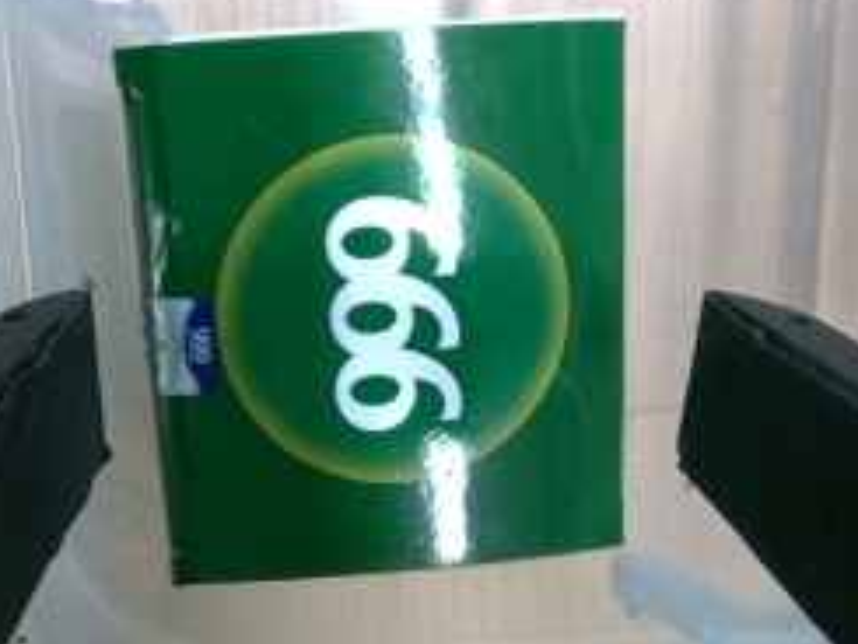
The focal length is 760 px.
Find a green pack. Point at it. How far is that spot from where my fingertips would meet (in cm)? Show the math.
Where the fingertips would meet: at (384, 327), depth ≈ 11.2 cm
Green pack: at (379, 169), depth ≈ 11.3 cm
Ahead = object depth - fingertip depth = 11.3 - 11.2 = 0.1 cm
Right of the fingertips ≈ -0.1 cm
Down from the fingertips ≈ -2.3 cm
Distance = √(ahead² + right² + down²) = √(0.1² + (-0.1)² + (-2.3)²) = 2.3 cm
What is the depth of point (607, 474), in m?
0.123
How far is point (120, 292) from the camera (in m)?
0.192
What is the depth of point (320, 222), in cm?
11.4
